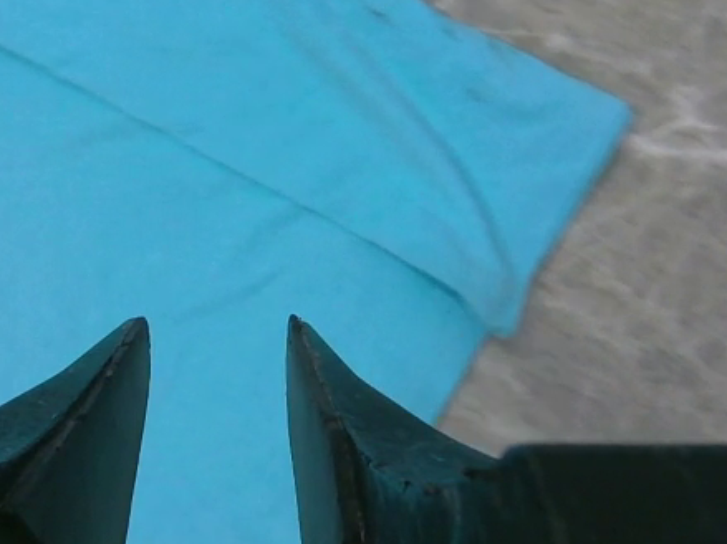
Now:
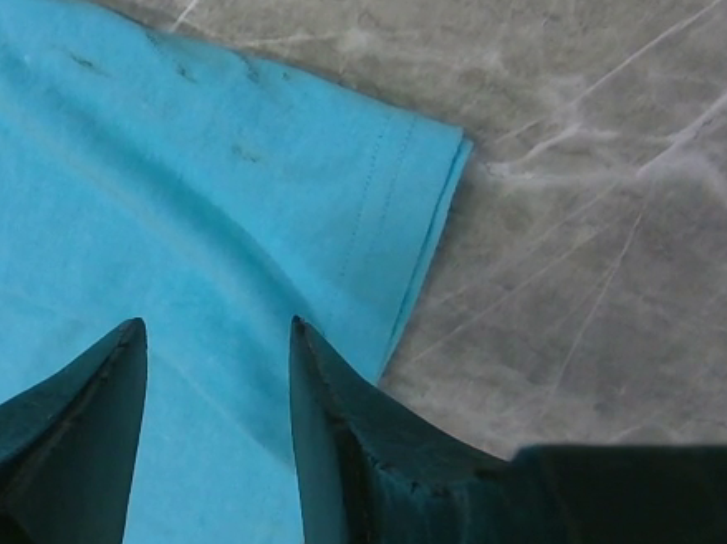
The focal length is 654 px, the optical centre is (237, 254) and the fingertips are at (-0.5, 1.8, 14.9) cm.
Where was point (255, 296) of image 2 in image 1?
[457, 201]
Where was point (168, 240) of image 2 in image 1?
[401, 150]
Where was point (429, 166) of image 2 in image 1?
[596, 127]
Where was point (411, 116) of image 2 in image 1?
[593, 90]
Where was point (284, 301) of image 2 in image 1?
[477, 208]
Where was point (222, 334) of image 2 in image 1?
[432, 221]
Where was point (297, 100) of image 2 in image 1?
[518, 66]
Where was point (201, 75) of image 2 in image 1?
[461, 35]
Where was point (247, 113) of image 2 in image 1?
[485, 67]
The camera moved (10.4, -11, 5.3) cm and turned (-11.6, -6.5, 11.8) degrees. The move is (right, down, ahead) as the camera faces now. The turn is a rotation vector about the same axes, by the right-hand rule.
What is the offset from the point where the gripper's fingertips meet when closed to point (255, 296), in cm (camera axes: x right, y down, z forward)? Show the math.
Same point in image 1: (457, 201)
Lens distortion: small
With the camera's turn undone = (457, 201) rotated by (11.6, 6.5, -11.8) degrees = (524, 1)
Shift in y = 1 - 296 = -295 px
Pixels from centre = 1 - 254 = -253 px
Depth = (focal length * move down - pixels from centre * move ahead) / shift = (654 * (-11) - (-253) * 5.3) / (-295) = (-7194 - (-1340.9)) / (-295) = -5853.1 / (-295) = 19.8 cm
Right of the camera = (x - centre x) * depth / focal length = (255 - 237) * 19.8 / 654 = 0.5 cm
Down from the camera = (y - centre y) * depth / focal length = (296 - 254) * 19.8 / 654 = 1.3 cm
From the fingertips = (right, down, depth) - fingertips = (0.5, 1.3, 19.8) - (-0.5, 1.8, 14.9) = (1.0, -0.5, 4.9) cm
Is that point where the fingertips would close? no
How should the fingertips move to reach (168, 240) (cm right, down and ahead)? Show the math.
Same point in image 1: (401, 150)
Lens distortion: small
With the camera's turn undone = (401, 150) rotated by (11.6, 6.5, -11.8) degrees = (453, -41)
Shift in x = 453 - 168 = 285 px
Pixels from centre = 453 - 237 = 216 px
Depth = (focal length * move right - pixels from centre * move ahead) / shift = (654 * 10.4 - 216 * 5.3) / 285 = (6801.6 - 1144.8) / 285 = 5656.8 / 285 = 19.8 cm
Right of the camera = (x - centre x) * depth / focal length = (168 - 237) * 19.8 / 654 = -2.1 cm
Down from the camera = (y - centre y) * depth / focal length = (240 - 254) * 19.8 / 654 = -0.4 cm
From the fingertips = (right, down, depth) - fingertips = (-2.1, -0.4, 19.8) - (-0.5, 1.8, 14.9) = (-1.6, -2.2, 4.9) cm
Is that point where the fingertips would close? no
